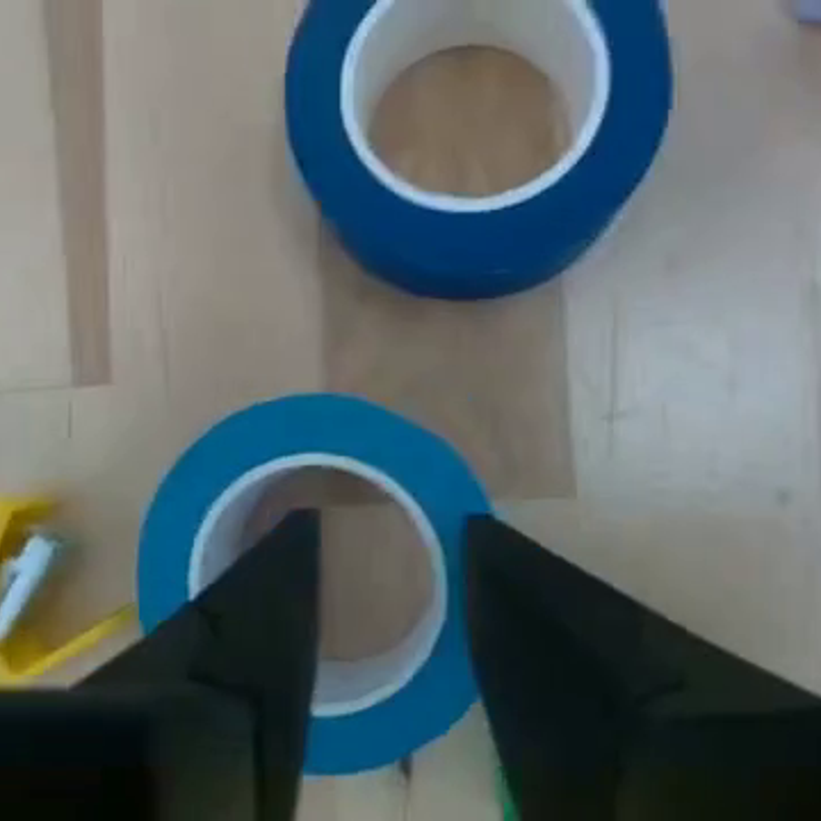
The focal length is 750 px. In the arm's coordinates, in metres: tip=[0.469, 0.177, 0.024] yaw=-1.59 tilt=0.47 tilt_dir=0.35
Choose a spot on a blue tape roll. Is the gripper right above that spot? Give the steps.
Blue tape roll: pixel (450, 247)
Spot straight below the gripper: (409, 524)
Error right in the image ≈ 0.009 m
Error up in the image ≈ 0.046 m
Image right, in the arm's axes = (cos(yaw), sin(yaw)) = (cos(-1.59), sin(-1.59)) = (-0.019, -1.000)
Image up, in the arm's axes = (-sin(yaw), cos(yaw)) = (1.000, -0.019)
Move = error right · image right + error up · image up = 0.009 · (-0.019, -1.000) + 0.046 · (1.000, -0.019) = (0.046, -0.010) m
New position = tip + move = (0.469, 0.177) + (0.046, -0.010) = (0.515, 0.167) m
Distance to move = √(0.046² + (-0.010)²) = 0.047 m
Lined up (within 0.02 m)? 0.047 ≥ 0.02, so no
